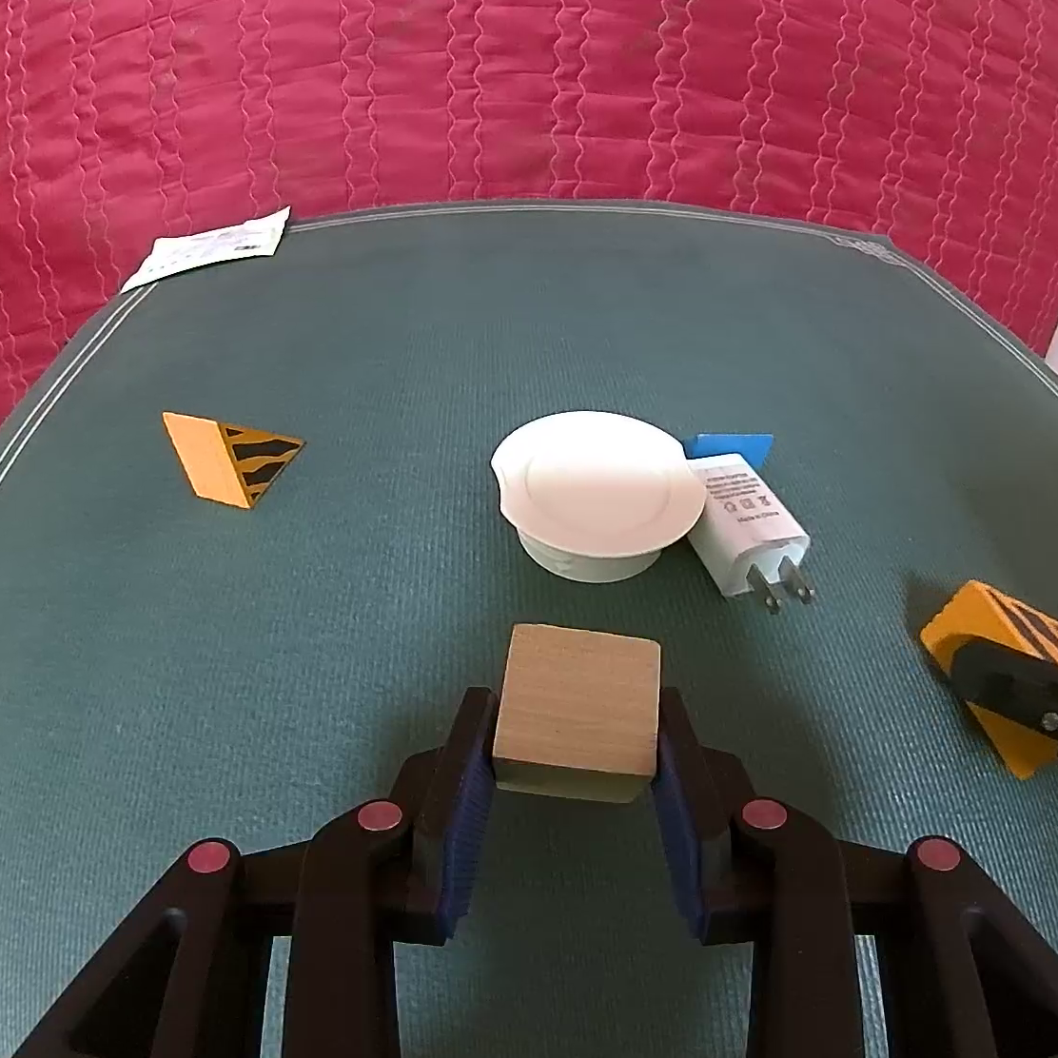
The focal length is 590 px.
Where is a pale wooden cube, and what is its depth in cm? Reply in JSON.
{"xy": [576, 730], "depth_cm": 10.3}
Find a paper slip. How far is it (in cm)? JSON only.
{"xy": [259, 236], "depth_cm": 39.3}
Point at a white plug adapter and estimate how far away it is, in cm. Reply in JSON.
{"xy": [751, 545], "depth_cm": 16.3}
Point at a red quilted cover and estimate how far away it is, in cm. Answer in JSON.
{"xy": [830, 103], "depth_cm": 46.0}
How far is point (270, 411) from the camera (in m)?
0.231
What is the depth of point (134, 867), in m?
0.102
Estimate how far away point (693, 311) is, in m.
0.322
